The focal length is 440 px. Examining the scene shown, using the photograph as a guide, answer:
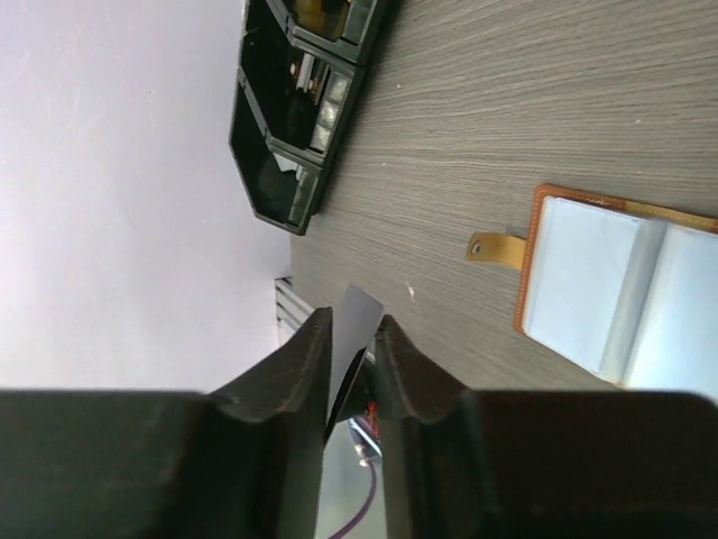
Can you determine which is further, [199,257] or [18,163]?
[199,257]

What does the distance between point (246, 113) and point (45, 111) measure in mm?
248

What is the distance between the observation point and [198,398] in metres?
0.034

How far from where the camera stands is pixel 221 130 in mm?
653

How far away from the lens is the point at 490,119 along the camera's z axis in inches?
11.96

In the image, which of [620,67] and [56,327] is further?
[56,327]

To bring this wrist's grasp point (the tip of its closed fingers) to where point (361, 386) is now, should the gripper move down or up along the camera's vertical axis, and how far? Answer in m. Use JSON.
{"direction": "down", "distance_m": 0.116}

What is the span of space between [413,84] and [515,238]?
165 millimetres

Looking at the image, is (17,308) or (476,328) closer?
(476,328)

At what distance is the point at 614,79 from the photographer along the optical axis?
22.8cm

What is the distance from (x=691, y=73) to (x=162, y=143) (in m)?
0.611

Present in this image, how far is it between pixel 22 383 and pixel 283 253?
16.55 inches

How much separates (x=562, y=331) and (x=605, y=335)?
0.027 m

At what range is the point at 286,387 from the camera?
0.083m

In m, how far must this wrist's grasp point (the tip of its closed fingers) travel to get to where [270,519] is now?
0.093

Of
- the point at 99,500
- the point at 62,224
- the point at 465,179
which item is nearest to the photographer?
the point at 99,500

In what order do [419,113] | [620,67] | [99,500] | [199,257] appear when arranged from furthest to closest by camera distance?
[199,257] > [419,113] > [620,67] > [99,500]

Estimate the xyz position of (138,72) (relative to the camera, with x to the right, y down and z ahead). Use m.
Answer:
(-0.298, -0.263, 0.583)

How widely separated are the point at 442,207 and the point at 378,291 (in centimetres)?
14.3

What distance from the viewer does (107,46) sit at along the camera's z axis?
55.9cm

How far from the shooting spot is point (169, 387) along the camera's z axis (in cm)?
73.0

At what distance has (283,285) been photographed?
0.748 m

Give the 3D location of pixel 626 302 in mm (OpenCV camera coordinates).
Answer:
(141, 18, 230)

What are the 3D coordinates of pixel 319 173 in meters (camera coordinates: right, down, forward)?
(-0.046, -0.105, 0.482)

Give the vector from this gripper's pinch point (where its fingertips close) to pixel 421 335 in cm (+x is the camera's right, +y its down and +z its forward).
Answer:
(6.0, 4.5, 26.7)

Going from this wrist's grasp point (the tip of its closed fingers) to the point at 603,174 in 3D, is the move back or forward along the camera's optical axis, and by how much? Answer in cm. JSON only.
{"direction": "forward", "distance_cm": 9.2}

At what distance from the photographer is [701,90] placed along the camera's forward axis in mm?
196
